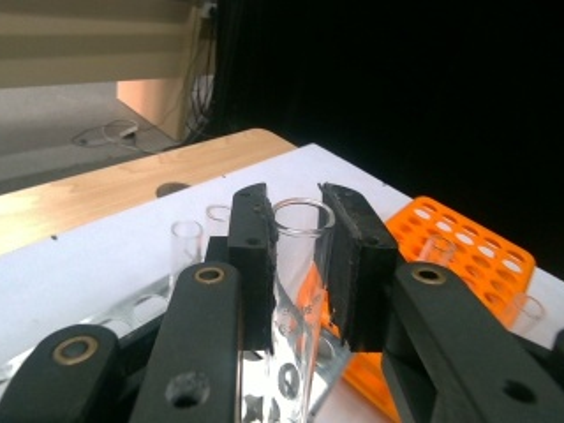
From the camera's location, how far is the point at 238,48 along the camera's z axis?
1.332 metres

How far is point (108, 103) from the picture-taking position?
2.119m

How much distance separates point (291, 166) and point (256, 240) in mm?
436

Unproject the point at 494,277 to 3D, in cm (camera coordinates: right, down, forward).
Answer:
(18.1, 5.6, 33.9)

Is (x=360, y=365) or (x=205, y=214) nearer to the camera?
(x=360, y=365)

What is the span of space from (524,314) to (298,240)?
1.300 feet

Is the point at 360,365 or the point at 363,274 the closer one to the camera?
the point at 363,274

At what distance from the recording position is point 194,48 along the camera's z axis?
166.5 cm

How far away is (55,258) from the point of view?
286 millimetres

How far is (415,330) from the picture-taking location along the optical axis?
0.066 meters

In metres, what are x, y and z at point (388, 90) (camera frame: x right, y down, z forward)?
(0.313, -0.358, 1.155)

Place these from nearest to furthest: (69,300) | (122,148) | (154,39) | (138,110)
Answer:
(69,300)
(154,39)
(122,148)
(138,110)

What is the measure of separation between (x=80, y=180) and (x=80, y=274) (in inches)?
6.43

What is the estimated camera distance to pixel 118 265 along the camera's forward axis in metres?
0.298

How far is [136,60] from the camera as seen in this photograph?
1.557m

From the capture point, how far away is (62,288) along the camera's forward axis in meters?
0.266

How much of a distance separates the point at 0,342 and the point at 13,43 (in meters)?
1.362

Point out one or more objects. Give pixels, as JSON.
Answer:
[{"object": "clear glass tube", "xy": [296, 291]}]
